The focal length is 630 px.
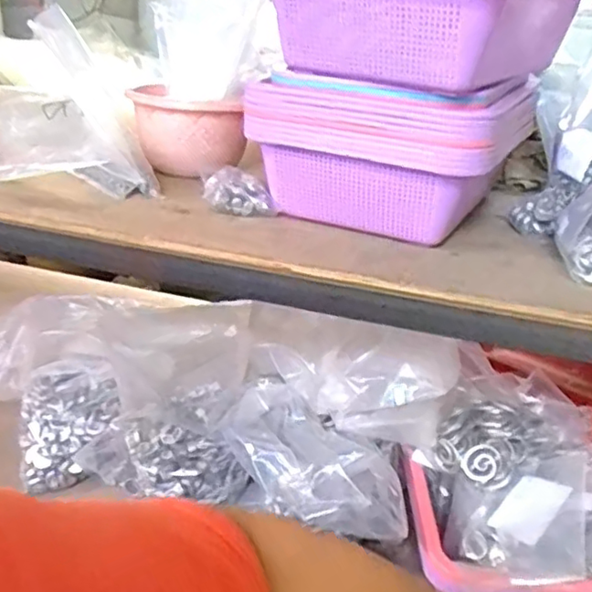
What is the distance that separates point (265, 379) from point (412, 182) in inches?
12.37

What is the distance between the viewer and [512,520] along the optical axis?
58.9 centimetres

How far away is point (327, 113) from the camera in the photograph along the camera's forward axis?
532mm

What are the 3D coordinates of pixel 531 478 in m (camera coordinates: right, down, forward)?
(0.233, 0.181, 0.628)

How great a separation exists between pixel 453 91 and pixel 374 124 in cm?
7.6

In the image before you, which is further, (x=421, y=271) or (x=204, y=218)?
(x=204, y=218)

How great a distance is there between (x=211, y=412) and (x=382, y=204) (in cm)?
31.0

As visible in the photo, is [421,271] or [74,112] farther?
[74,112]

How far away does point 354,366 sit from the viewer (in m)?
0.68

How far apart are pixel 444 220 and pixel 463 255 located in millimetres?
34

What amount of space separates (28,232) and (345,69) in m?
0.33

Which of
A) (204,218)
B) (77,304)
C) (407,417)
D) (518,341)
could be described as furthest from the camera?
(77,304)

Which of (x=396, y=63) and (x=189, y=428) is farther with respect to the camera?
(x=189, y=428)

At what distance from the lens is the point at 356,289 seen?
1.634 feet

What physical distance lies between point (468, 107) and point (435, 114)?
25mm

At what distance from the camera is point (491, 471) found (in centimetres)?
64.1

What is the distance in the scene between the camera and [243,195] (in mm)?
605

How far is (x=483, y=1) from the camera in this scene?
0.42m

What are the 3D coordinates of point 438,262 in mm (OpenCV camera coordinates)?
(123, -29, 546)

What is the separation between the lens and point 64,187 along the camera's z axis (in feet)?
2.24

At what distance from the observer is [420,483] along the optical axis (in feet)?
2.31

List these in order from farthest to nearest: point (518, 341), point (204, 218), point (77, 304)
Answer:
point (77, 304) > point (204, 218) > point (518, 341)

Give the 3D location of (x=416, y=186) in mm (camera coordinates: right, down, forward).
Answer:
(100, -91, 526)
